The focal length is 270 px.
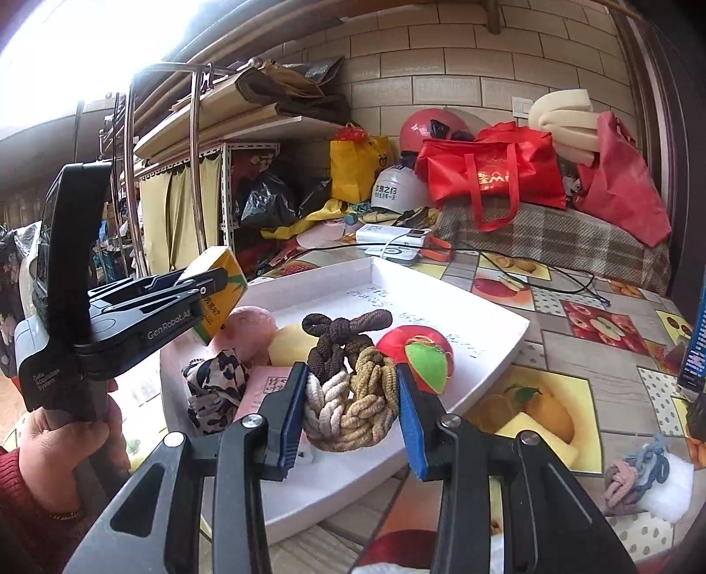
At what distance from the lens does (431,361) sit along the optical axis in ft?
0.584

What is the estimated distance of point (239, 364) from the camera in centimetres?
18.9

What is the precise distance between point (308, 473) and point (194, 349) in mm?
188

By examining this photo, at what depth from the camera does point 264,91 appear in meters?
0.592

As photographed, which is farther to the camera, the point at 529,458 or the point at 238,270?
the point at 238,270

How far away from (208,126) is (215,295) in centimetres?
88.1

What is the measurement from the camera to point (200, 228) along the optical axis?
29.56 inches

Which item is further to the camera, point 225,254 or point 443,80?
point 443,80

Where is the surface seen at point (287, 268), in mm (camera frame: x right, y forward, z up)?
(-109, 462, 54)

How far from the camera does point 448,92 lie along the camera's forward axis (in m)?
0.765

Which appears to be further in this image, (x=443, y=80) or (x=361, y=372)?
(x=443, y=80)

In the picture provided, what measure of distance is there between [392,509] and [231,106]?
0.915 meters

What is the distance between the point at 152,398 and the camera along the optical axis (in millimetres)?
190

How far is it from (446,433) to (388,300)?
29.5 centimetres

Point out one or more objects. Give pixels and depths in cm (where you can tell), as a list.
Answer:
- white tray (494,353): 24.9 cm
- knotted rope toy (349,388)

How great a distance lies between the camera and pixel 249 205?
36.46 inches

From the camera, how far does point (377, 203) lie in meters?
0.854

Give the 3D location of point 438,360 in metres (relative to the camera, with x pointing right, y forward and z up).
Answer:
(0.061, 0.179, -0.042)
